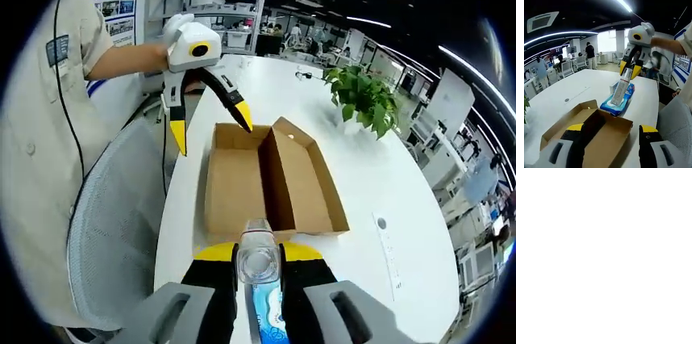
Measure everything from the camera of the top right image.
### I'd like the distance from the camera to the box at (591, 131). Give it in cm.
around 26.2 cm

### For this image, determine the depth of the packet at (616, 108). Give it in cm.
around 35.4 cm

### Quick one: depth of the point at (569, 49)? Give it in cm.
around 287.6 cm

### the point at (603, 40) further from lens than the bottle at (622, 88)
yes

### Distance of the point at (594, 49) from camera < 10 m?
yes

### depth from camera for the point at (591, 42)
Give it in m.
around 4.932 m

